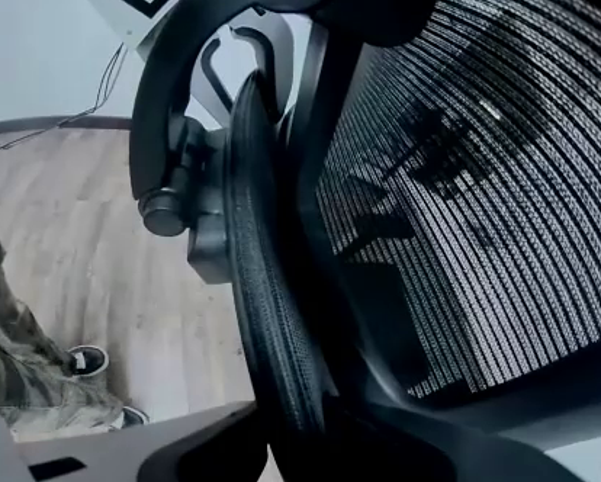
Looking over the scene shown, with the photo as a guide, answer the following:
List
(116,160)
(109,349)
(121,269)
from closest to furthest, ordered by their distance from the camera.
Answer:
(109,349) < (121,269) < (116,160)

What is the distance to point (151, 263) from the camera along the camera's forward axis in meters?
0.88

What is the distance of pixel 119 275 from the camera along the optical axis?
2.565 feet

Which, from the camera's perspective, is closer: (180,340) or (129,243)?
(180,340)

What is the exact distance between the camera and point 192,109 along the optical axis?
1332 mm

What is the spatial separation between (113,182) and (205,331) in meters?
0.99

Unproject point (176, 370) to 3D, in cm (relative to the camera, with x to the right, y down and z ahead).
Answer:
(-48.6, 48.1, 67.7)

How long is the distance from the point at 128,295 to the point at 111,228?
37.2 centimetres

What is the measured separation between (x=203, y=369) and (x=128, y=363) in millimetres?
299

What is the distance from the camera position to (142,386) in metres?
0.58

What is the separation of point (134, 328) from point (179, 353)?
20.9 centimetres

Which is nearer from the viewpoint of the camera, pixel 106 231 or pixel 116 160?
pixel 106 231

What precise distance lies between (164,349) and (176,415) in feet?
0.87

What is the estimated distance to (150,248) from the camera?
0.92 meters

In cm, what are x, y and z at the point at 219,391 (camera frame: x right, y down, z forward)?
(-32.5, 58.2, 70.4)

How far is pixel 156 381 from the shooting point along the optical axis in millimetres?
619

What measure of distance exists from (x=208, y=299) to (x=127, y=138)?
50.95 inches

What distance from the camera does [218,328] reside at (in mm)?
859

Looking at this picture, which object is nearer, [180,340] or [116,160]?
[180,340]

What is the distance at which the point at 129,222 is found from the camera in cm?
94.1

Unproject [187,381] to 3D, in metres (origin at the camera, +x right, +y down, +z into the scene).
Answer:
(-0.441, 0.522, 0.674)

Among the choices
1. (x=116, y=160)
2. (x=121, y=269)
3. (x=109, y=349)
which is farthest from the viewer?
(x=116, y=160)

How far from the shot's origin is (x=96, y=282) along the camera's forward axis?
0.71 metres
